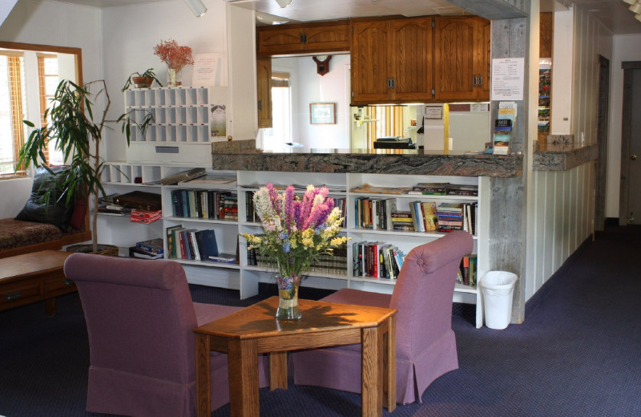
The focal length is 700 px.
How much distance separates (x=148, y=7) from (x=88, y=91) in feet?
3.39

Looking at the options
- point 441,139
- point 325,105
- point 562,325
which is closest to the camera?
point 562,325

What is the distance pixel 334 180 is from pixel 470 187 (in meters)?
1.14

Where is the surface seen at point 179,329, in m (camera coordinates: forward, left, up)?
(3.20, 0.65, -0.56)

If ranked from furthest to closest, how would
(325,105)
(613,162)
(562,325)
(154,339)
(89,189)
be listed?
1. (325,105)
2. (613,162)
3. (89,189)
4. (562,325)
5. (154,339)

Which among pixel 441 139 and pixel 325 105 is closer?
pixel 441 139

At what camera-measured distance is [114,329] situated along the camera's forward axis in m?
3.36

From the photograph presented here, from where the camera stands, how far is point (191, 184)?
231 inches

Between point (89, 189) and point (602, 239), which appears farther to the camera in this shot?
point (602, 239)

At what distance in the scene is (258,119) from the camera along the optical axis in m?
7.52

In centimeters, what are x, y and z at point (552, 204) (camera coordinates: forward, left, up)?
(583, -194, 4)

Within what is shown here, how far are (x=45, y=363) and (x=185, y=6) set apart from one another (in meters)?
3.41

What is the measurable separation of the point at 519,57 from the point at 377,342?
99.5 inches

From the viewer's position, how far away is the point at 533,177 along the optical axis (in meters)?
5.14

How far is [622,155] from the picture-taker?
363 inches

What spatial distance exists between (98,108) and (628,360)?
5224 mm

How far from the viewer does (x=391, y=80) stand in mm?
7398

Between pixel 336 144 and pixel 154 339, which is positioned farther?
pixel 336 144

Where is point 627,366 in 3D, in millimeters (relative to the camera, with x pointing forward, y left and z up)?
(4168, -1833, -944)

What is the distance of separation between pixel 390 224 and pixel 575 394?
1911mm

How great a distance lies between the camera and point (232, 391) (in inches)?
121

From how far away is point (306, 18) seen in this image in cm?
718

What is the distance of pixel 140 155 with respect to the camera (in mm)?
6262
